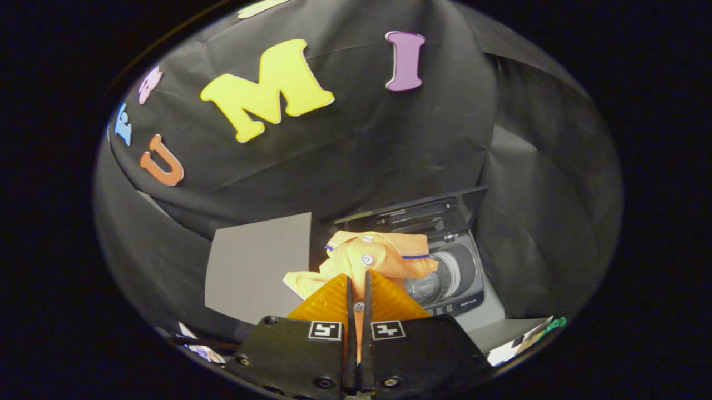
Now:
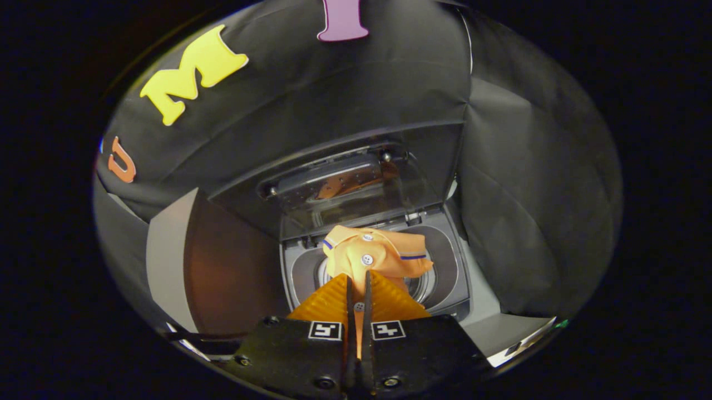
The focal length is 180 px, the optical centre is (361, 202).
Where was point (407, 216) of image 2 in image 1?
[445, 237]
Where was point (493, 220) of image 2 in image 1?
[501, 240]
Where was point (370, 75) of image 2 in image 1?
[419, 124]
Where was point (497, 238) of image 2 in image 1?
[503, 254]
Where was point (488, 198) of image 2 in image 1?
[497, 222]
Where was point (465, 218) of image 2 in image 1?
[479, 239]
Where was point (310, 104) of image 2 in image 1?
[372, 144]
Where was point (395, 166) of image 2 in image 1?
[450, 209]
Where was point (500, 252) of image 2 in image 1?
[505, 265]
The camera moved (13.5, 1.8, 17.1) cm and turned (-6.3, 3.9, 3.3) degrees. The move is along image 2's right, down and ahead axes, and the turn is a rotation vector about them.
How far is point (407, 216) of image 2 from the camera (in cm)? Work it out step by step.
Match in image 1: (445, 237)
Lens distortion: too large to triangulate
Estimated depth ≈ 34.9 cm
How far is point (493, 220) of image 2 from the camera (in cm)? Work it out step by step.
Match in image 1: (501, 240)
Lens distortion: too large to triangulate
Estimated depth ≈ 56.8 cm
